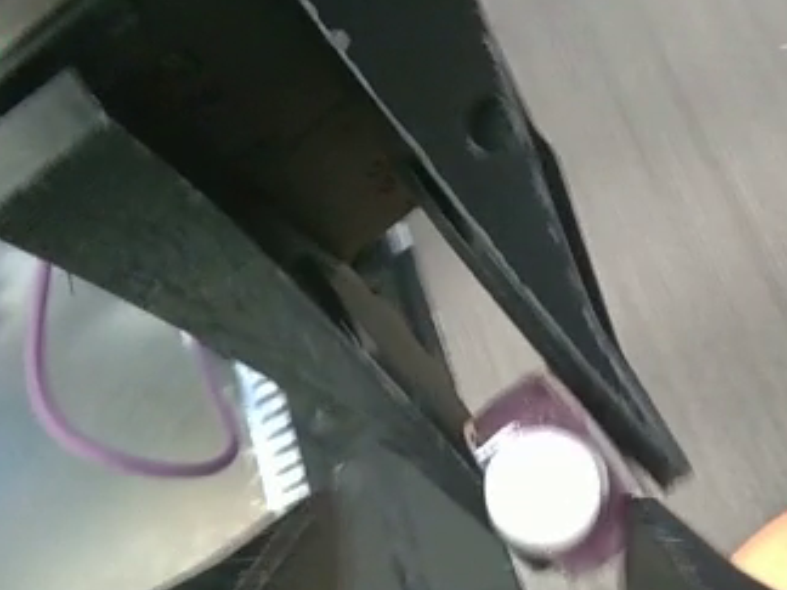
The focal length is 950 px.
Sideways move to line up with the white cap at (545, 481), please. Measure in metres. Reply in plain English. The lateral move that lines the hand up with the white cap at (545, 481) is 0.009 m right.
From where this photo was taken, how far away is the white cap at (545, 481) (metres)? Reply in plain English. The scene depth at the white cap at (545, 481) is 0.128 m.
